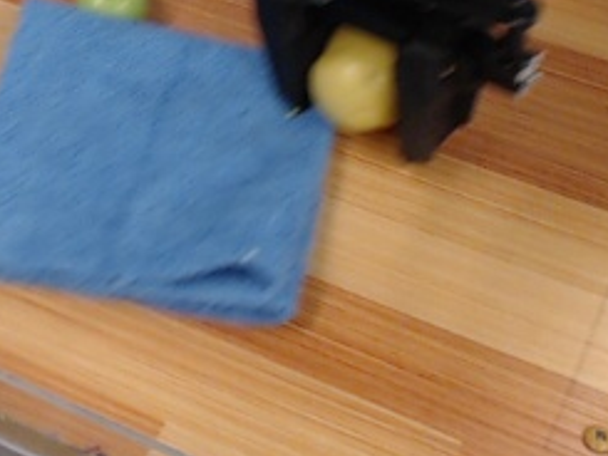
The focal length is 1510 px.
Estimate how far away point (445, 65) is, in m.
0.41
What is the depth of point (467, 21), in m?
0.41
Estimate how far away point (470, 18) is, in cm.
40.1
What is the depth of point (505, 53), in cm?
40.7
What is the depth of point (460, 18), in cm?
41.3
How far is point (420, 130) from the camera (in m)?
0.43
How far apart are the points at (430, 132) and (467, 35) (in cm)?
3.4
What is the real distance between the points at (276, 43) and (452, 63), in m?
0.06
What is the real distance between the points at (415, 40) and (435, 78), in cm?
1.2
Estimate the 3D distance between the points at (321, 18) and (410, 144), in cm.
4.8
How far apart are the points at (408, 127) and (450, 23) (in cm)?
4.1
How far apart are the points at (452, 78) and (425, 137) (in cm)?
2.6
